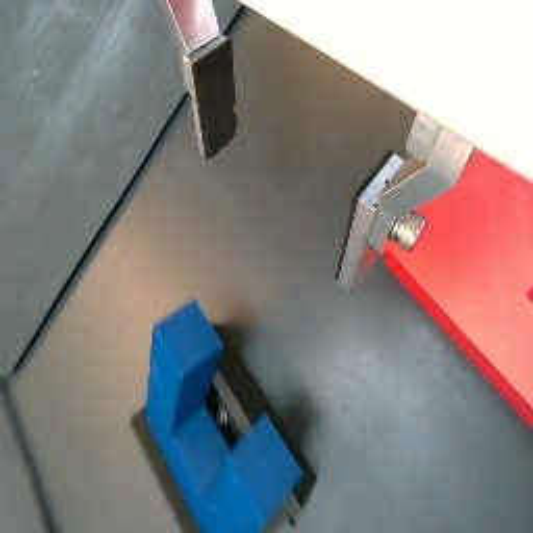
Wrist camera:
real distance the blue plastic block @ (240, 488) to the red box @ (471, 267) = 14.8 centimetres
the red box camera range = 17.1 centimetres
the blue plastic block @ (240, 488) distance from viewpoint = 16.2 centimetres
